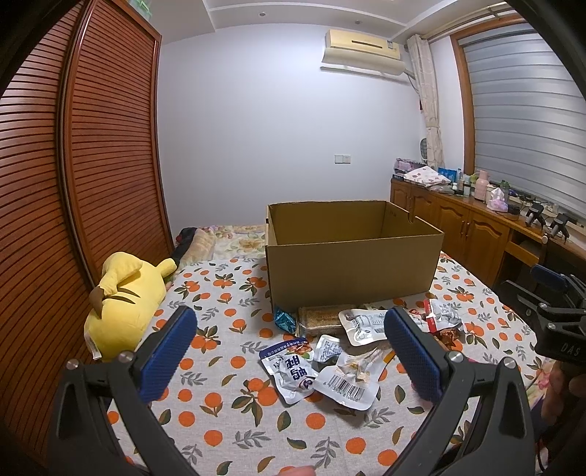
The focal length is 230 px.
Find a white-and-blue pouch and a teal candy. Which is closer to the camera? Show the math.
White-and-blue pouch: pixel (291, 370), depth ≈ 23.2 cm
Teal candy: pixel (285, 319), depth ≈ 31.1 cm
Comparison: 23.2 < 31.1
Closer: white-and-blue pouch
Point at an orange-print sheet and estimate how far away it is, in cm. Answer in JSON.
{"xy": [227, 414], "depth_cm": 18.7}
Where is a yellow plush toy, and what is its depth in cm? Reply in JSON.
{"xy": [125, 304], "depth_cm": 42.9}
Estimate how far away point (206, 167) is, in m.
2.002
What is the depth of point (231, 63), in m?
1.612
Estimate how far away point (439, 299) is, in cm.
35.0
